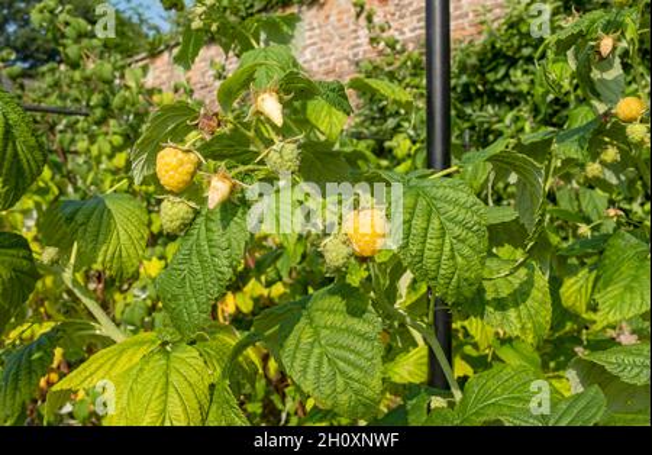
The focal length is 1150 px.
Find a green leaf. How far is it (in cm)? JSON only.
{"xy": [336, 351], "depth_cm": 50.1}
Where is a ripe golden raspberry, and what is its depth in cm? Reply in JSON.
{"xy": [367, 231], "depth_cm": 48.4}
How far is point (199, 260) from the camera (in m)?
0.51
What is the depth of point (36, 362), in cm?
58.7
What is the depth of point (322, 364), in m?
0.50
